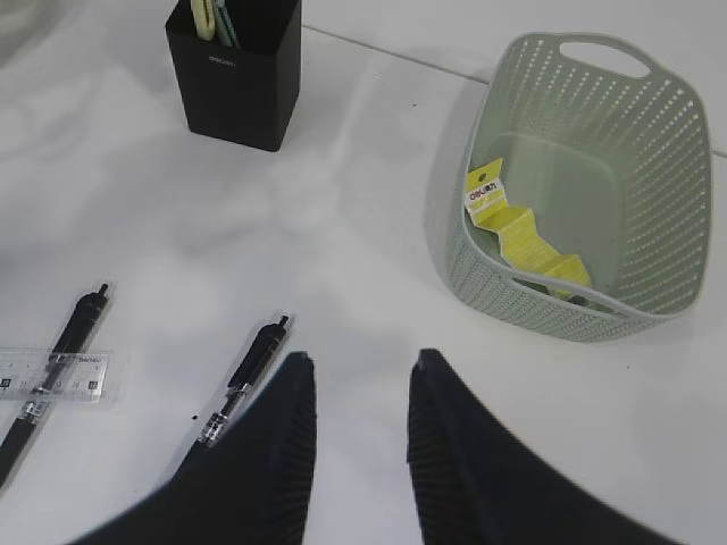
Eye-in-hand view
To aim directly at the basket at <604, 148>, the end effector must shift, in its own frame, down.
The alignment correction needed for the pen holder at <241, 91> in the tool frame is 7.7 cm left and 1.3 cm up.
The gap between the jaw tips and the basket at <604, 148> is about 41.9 cm.
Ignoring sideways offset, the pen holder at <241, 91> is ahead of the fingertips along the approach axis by 30.6 cm.
